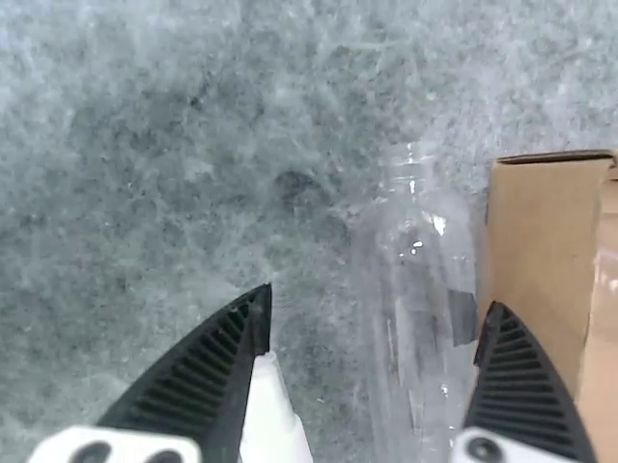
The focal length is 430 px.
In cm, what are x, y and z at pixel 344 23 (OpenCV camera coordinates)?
(0.9, -6.8, 14.2)

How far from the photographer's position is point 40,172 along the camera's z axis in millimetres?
129

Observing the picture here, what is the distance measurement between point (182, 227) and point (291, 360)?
0.194ft

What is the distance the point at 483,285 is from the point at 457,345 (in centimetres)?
2.5

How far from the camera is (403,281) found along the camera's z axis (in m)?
0.157

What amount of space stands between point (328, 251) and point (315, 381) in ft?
0.155

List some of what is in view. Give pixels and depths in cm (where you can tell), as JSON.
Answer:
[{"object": "clear bottle", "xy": [415, 290]}, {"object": "cardboard box", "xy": [541, 242], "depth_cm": 13.5}]

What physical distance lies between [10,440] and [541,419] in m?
0.153

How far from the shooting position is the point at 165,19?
0.431 feet

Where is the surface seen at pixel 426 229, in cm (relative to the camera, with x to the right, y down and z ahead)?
(3.9, -0.1, 15.5)

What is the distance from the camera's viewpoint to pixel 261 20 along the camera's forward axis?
0.137 m

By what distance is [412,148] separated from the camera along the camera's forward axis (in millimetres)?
153

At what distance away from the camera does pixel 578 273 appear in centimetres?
12.2

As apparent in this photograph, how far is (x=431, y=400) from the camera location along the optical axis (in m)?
0.166

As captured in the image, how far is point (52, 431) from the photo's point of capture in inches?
5.48
